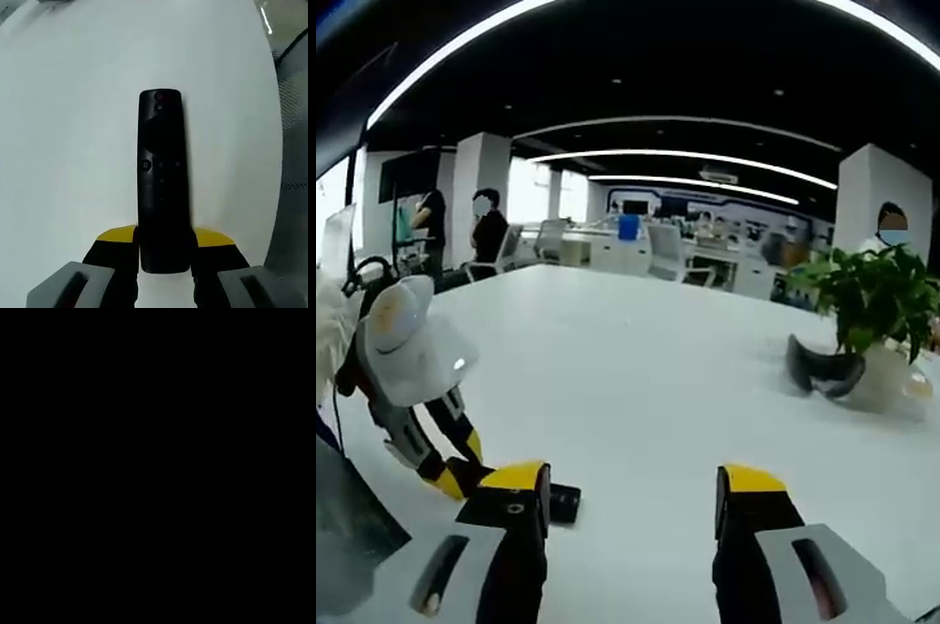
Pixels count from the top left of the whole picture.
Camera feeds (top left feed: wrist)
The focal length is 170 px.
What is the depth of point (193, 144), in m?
0.148
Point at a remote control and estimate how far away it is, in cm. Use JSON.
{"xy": [162, 177], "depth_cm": 11.4}
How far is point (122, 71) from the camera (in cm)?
17.6
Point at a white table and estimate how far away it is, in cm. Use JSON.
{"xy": [47, 137], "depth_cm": 15.6}
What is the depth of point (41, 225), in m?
0.128
